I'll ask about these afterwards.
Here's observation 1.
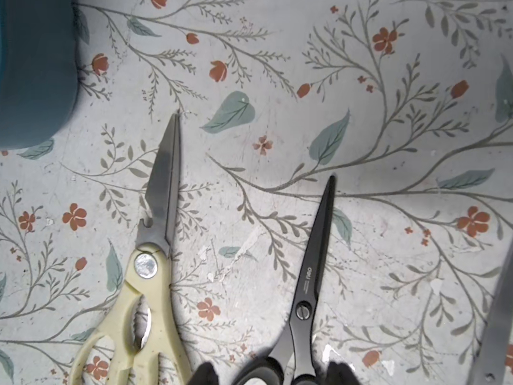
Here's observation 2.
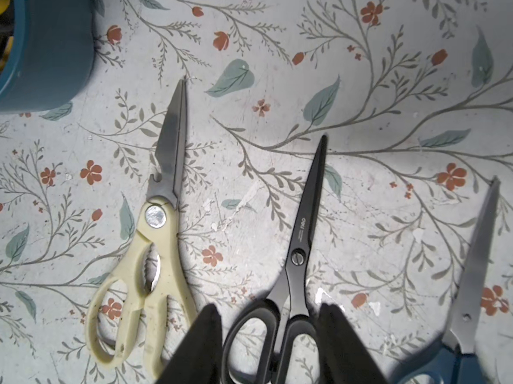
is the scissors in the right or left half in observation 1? Left.
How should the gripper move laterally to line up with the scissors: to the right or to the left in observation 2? Left.
